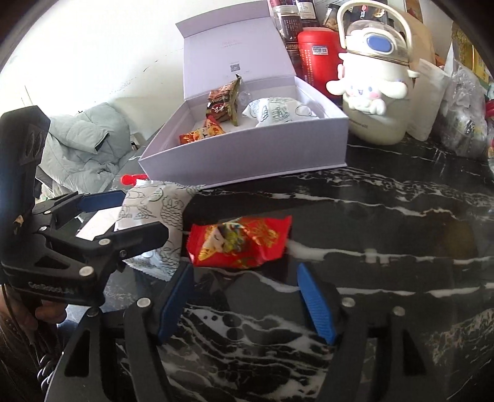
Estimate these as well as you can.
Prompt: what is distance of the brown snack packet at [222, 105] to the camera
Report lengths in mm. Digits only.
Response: 278

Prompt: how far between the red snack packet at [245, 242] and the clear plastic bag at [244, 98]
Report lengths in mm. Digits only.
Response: 285

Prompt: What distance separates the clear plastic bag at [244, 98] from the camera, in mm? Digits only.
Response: 298

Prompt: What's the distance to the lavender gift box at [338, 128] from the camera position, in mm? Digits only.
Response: 151

